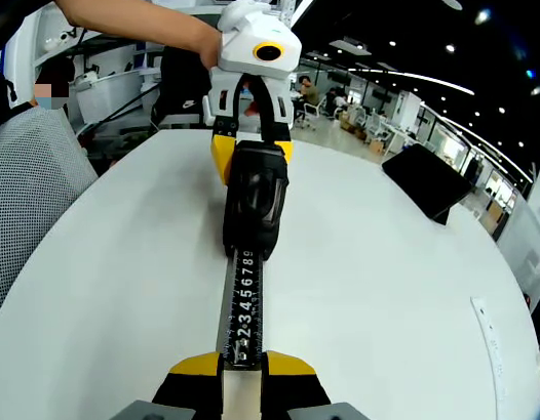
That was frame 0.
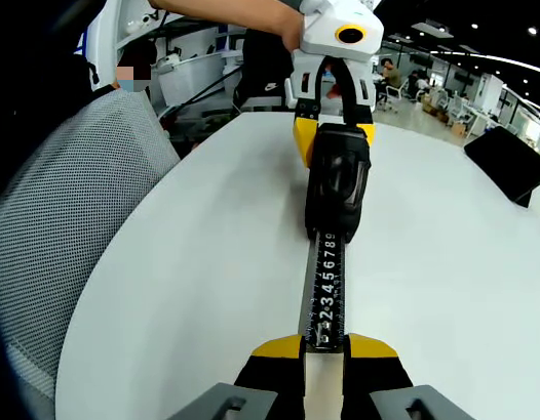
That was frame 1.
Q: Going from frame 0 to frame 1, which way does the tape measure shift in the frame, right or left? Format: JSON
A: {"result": "right"}
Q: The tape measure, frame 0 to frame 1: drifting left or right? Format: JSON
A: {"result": "right"}
